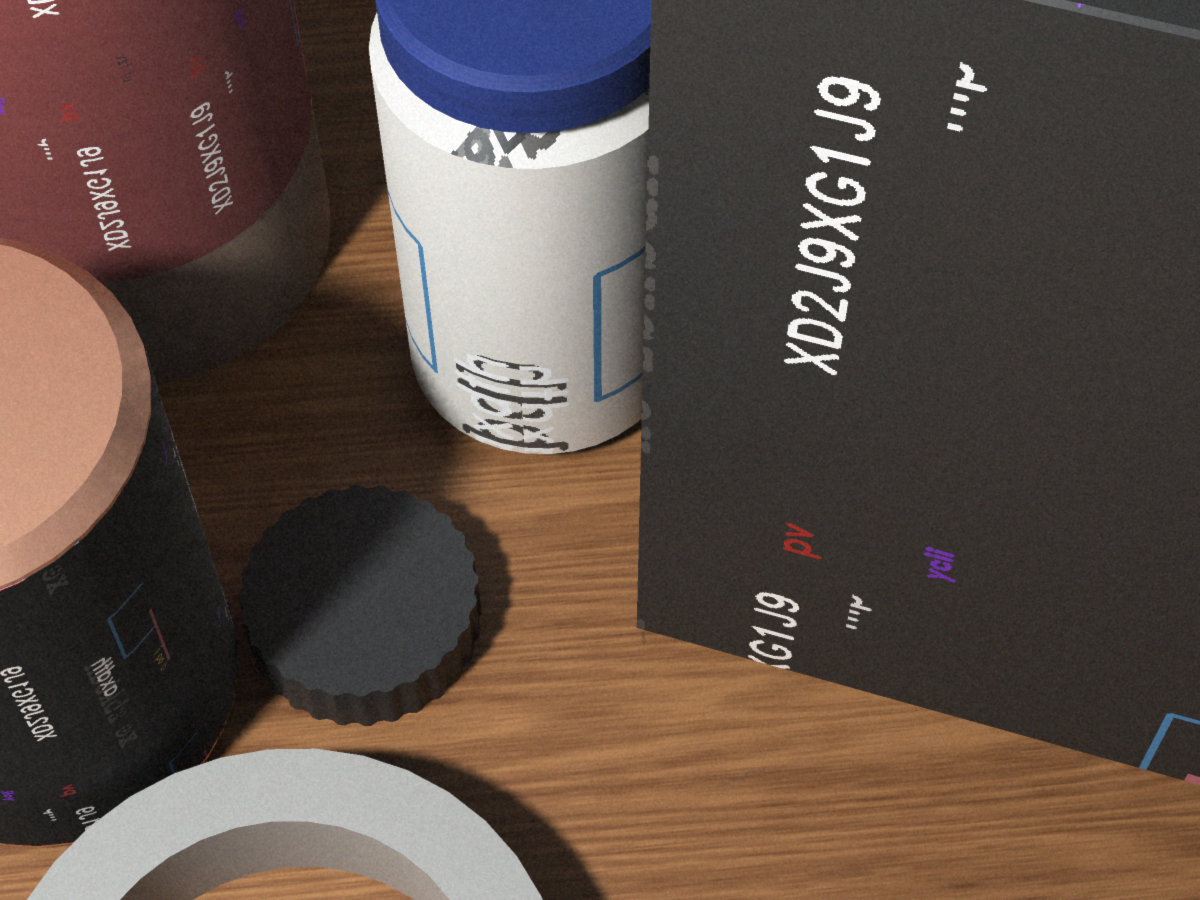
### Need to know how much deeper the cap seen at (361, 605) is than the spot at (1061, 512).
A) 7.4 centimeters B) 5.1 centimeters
A

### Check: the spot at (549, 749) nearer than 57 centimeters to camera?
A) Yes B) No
A

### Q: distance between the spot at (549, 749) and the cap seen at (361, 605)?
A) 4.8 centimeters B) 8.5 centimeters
A

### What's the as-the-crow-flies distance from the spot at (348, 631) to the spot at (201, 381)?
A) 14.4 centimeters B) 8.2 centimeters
B

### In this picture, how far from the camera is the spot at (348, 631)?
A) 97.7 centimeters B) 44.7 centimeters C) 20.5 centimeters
B

